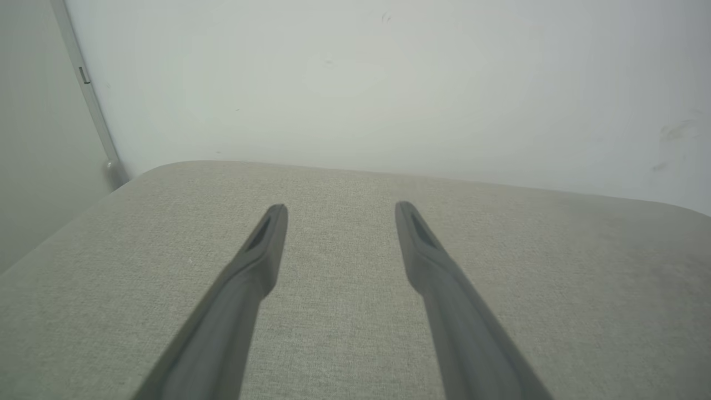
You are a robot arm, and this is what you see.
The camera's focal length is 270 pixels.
[request] Out of pixel 426,63 and pixel 210,197, which is closer in?
A) pixel 426,63
B) pixel 210,197
[reply] B
[request] What's the distance to pixel 647,39 from the camera position?
A) 31 in
B) 21 in
[reply] B
[request] Is pixel 561,269 nearer the camera than pixel 563,215, or is it the reverse?
A) pixel 561,269
B) pixel 563,215
[reply] A
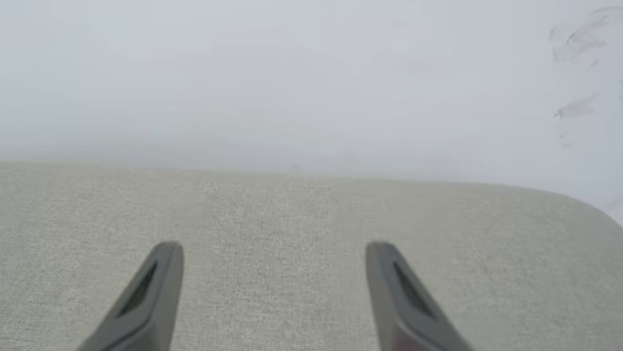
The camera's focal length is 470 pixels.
[request] Out of pixel 355,88 and pixel 316,212, which is closer in?
A) pixel 316,212
B) pixel 355,88
[reply] A
[request] What's the distance to pixel 170,197 from the camera position?
A) 9 in
B) 17 in
C) 12 in
[reply] B
[request] Is pixel 379,30 nearer the camera than pixel 204,339, or is it the reverse?
A) pixel 204,339
B) pixel 379,30
[reply] A
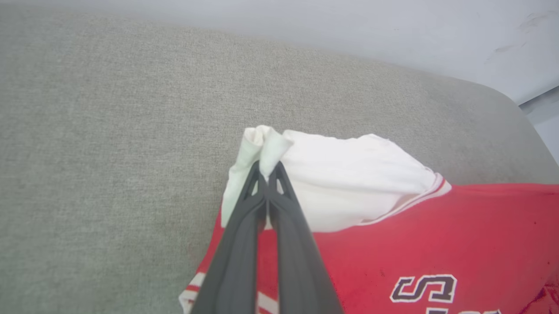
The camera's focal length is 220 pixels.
[request] Out of pixel 57,72 and pixel 453,13, which is closer in?
A) pixel 57,72
B) pixel 453,13
[reply] A
[request] What's the distance to pixel 362,293 from the camera position?
A) 7 in
B) 29 in
C) 14 in
D) 59 in
[reply] A
[request] Is pixel 474,122 nearer the camera than pixel 274,12, or is it the reverse?
A) pixel 274,12
B) pixel 474,122
[reply] B
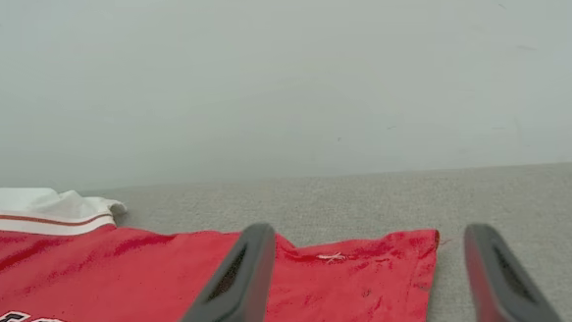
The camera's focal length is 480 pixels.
[request] Out of pixel 542,130 and pixel 541,249, which is closer in?
A) pixel 542,130
B) pixel 541,249
[reply] B
[request] What's the distance to pixel 342,258 from the camera position?
A) 7 in
B) 13 in
[reply] B
[request] Is pixel 340,190 nearer the camera than pixel 208,20, or is it the reverse?
A) pixel 208,20
B) pixel 340,190
[reply] B
